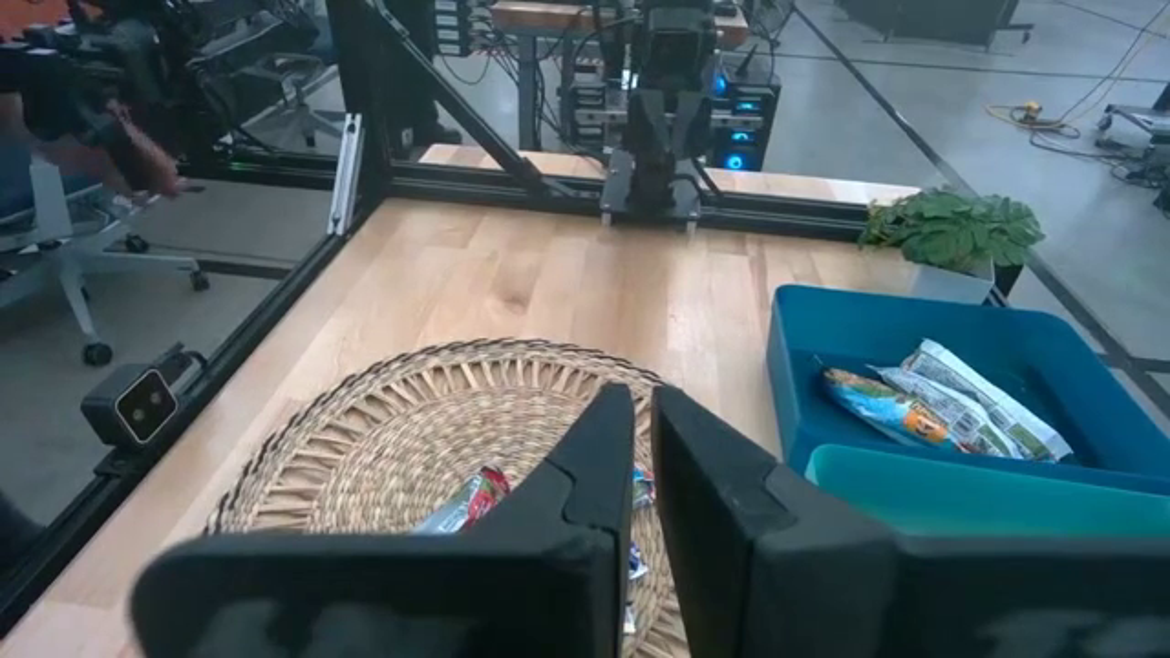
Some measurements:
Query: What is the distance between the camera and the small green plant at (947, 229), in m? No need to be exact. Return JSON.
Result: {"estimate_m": 0.56}
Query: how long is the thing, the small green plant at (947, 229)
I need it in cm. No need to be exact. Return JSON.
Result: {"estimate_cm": 18}
